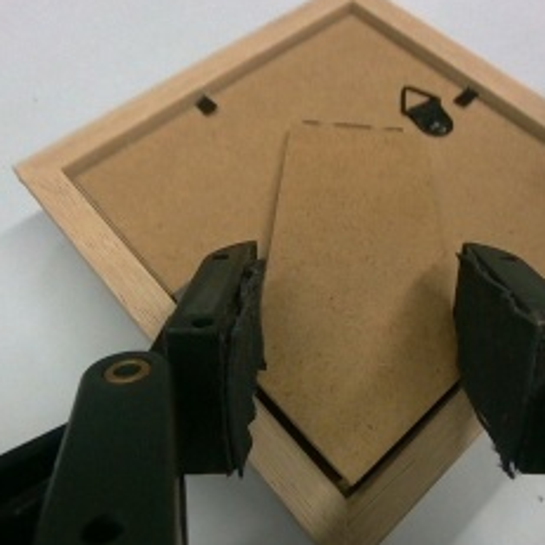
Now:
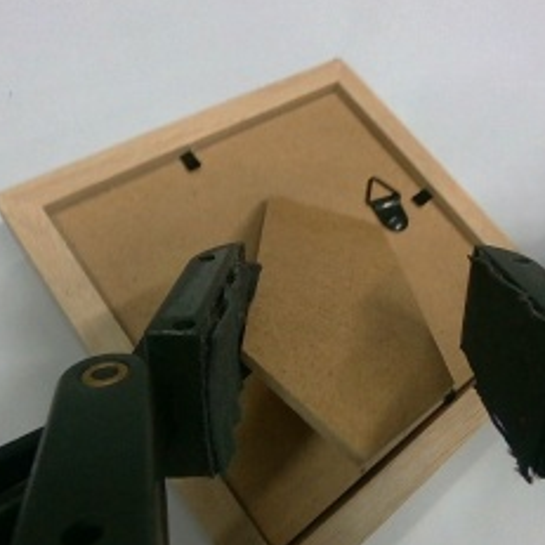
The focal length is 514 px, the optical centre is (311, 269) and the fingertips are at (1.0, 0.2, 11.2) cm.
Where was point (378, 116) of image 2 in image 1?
[403, 26]
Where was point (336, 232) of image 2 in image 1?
[366, 154]
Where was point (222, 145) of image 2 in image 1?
[238, 85]
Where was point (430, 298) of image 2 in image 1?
[492, 197]
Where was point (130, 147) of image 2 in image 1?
[142, 100]
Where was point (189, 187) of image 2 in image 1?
[208, 130]
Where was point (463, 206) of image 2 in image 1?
[516, 95]
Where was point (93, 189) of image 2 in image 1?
[110, 147]
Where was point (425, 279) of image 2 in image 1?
[483, 179]
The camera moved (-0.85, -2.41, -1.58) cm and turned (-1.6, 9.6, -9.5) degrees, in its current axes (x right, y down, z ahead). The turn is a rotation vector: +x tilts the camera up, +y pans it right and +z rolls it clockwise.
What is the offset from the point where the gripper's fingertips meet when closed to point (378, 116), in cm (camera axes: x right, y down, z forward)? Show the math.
In image 1: (403, 26)
Lens distortion: small
With the camera's turn undone = (403, 26) rotated by (1.6, -9.6, 9.5) degrees = (356, 25)
Shift in y = 25 - 116 = -91 px
Pixels from centre = 25 - 269 = -244 px
Depth = (focal length * move down - pixels from centre * move ahead) / shift = (514 * (-2.41) - (-244) * (-1.58)) / (-91) = (-1238.74 - 385.52) / (-91) = -1624.26 / (-91) = 17.8 cm
Right of the camera = (x - centre x) * depth / focal length = (378 - 311) * 17.8 / 514 = 2.3 cm
Down from the camera = (y - centre y) * depth / focal length = (116 - 269) * 17.8 / 514 = -5.3 cm
From the fingertips = (right, down, depth) - fingertips = (2.3, -5.3, 17.8) - (1.0, 0.2, 11.2) = (1.3, -5.5, 6.6) cm
Would the fingertips close on that exact spot? no
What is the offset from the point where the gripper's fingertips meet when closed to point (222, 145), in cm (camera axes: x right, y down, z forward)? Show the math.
In image 1: (238, 85)
Lens distortion: small
With the camera's turn undone = (238, 85) rotated by (1.6, -9.6, 9.5) degrees = (181, 45)
Shift in y = 45 - 145 = -100 px
Pixels from centre = 45 - 269 = -224 px
Depth = (focal length * move down - pixels from centre * move ahead) / shift = (514 * (-2.41) - (-224) * (-1.58)) / (-100) = (-1238.74 - 353.92) / (-100) = -1592.66 / (-100) = 15.9 cm
Right of the camera = (x - centre x) * depth / focal length = (222 - 311) * 15.9 / 514 = -2.8 cm
Down from the camera = (y - centre y) * depth / focal length = (145 - 269) * 15.9 / 514 = -3.8 cm
From the fingertips = (right, down, depth) - fingertips = (-2.8, -3.8, 15.9) - (1.0, 0.2, 11.2) = (-3.8, -4.0, 4.7) cm
Would the fingertips close on that exact spot? no
